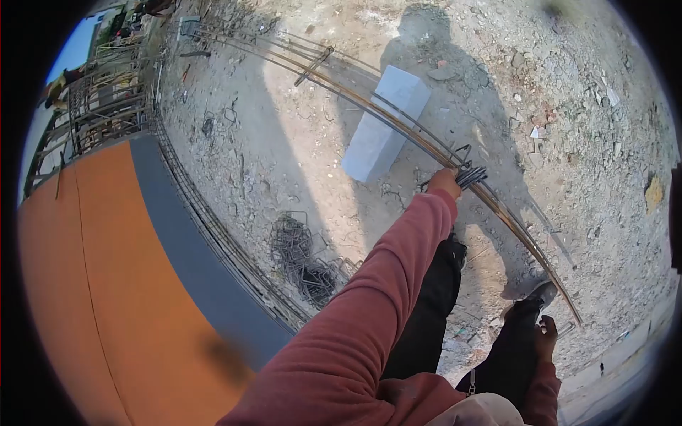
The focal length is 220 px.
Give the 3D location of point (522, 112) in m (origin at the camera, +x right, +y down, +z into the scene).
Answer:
(0.564, -0.349, 0.495)

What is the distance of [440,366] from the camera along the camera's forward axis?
3.448 ft

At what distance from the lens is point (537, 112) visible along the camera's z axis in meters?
0.46

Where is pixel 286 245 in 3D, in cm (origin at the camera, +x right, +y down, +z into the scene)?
(-37.5, 15.6, 120.1)

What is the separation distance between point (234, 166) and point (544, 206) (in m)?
1.68

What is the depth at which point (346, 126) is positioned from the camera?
2.711 ft

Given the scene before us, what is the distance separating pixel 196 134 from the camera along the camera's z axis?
4.774 feet

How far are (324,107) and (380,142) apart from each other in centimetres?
41.2

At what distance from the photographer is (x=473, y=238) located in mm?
738

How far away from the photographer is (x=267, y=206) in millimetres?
1219

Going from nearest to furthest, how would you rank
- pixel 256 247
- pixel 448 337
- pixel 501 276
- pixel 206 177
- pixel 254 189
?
pixel 501 276, pixel 448 337, pixel 254 189, pixel 256 247, pixel 206 177

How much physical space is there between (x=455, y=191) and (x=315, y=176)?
0.69 m

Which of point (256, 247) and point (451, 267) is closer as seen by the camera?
point (451, 267)

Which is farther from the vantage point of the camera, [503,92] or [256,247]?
[256,247]

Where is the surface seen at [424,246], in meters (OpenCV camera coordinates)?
(0.103, 0.040, 0.297)

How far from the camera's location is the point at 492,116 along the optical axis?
55.5cm

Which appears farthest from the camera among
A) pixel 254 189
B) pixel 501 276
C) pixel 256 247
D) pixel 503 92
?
pixel 256 247

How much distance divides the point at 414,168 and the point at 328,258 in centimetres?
63.4

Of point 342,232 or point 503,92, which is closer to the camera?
point 503,92

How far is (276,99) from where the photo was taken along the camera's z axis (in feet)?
3.04

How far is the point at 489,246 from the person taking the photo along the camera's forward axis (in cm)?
72.1

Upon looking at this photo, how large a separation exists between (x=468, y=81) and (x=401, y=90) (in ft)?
0.92

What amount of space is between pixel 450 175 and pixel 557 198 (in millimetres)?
541
